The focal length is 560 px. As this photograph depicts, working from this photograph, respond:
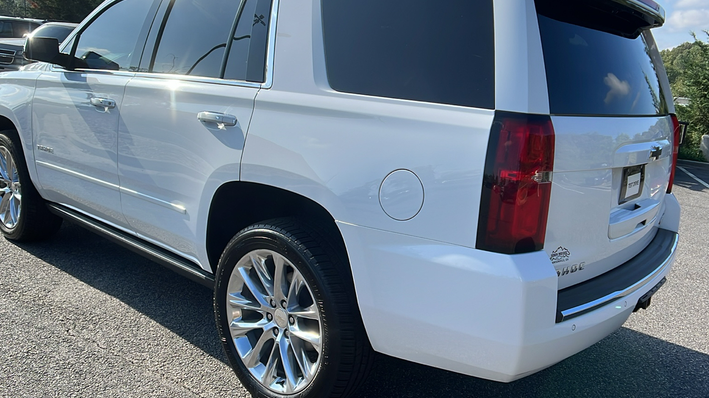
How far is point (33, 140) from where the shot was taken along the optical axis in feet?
13.0

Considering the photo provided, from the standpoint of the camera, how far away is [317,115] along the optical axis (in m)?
2.27

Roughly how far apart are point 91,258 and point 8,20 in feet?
49.2

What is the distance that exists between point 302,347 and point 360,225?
69 cm

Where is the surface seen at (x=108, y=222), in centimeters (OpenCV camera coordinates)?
(-152, 14, 353)

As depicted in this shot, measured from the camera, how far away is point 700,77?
14.7 metres

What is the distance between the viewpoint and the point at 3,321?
3.19m

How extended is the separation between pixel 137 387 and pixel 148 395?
9cm

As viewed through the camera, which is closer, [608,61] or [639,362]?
[608,61]

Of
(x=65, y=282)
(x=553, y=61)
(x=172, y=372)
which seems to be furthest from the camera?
(x=65, y=282)

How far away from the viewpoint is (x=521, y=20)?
1.89 meters

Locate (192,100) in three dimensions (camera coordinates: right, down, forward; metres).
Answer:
(-0.80, -0.49, 2.78)

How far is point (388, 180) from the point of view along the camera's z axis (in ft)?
6.66

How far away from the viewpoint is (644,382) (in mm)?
2921

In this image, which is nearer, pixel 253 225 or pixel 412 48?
pixel 412 48

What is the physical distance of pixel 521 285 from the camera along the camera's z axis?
1.79 m

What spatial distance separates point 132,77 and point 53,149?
1005mm

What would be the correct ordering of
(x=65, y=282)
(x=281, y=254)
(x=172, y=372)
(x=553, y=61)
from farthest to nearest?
(x=65, y=282) > (x=172, y=372) > (x=281, y=254) > (x=553, y=61)

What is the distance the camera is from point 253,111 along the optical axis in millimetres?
2500

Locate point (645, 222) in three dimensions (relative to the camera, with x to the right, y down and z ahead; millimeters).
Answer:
(1395, 115, 2631)

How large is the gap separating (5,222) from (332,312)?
137 inches

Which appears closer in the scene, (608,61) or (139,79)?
(608,61)

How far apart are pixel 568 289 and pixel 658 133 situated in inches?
39.0
